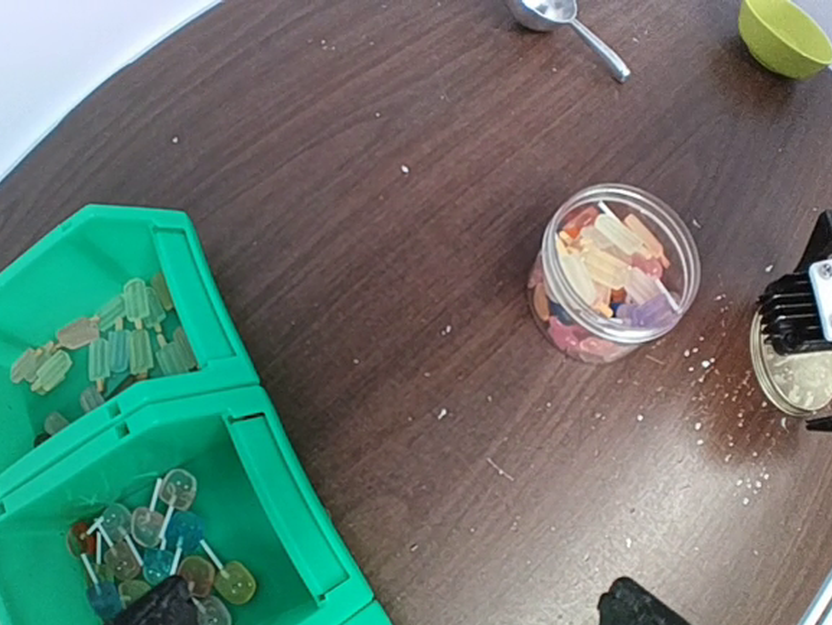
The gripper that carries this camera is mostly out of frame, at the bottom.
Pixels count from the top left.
What's the approach distance from the fingertips to the scoop at pixel column 529, row 18?
[A] 332 mm
[B] 214 mm
[C] 803 mm
[D] 517 mm
Answer: [A]
The gripper should point straight at the scoop at pixel column 529, row 18. How far must it move in each in-plane direction?
[A] right by 104 mm and up by 207 mm
[B] right by 104 mm and down by 207 mm
[C] left by 104 mm and up by 207 mm
[D] left by 104 mm and down by 207 mm
Answer: [A]
